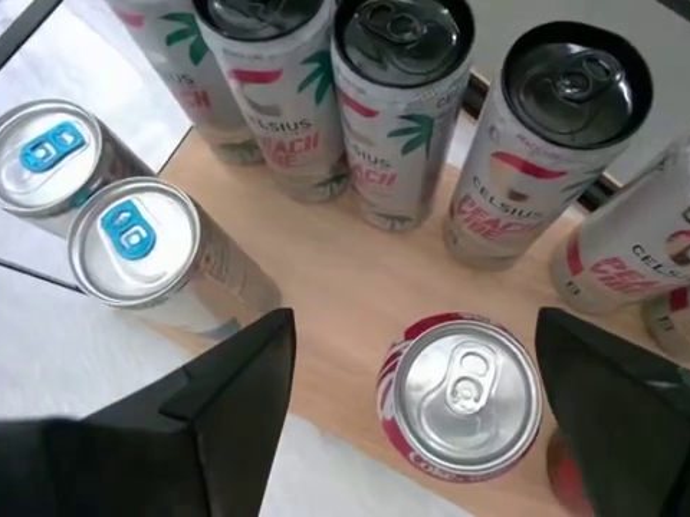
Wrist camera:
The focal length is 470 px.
[request] How close are the fingertips to the red can at pixel (462, 391), distance-wise?
[reply] It measures 6.8 centimetres.
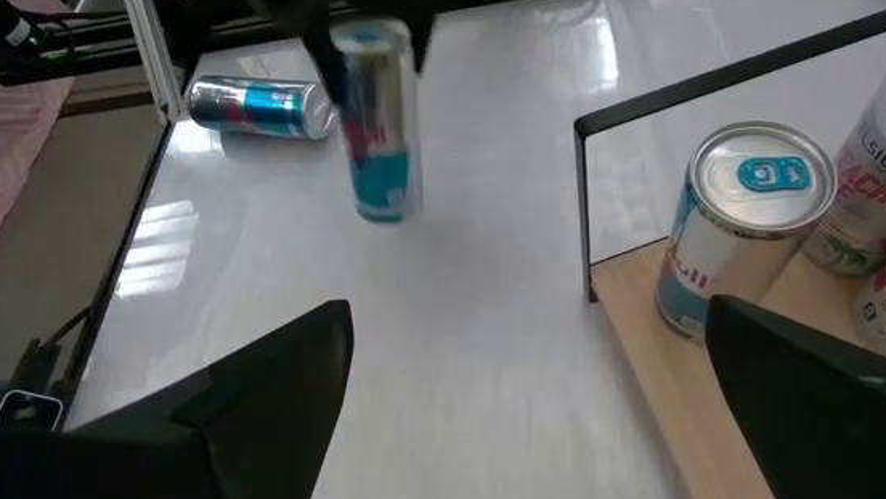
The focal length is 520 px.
[request] How close are the fingertips to the blue can, distance-wise?
[reply] It measures 12.2 centimetres.
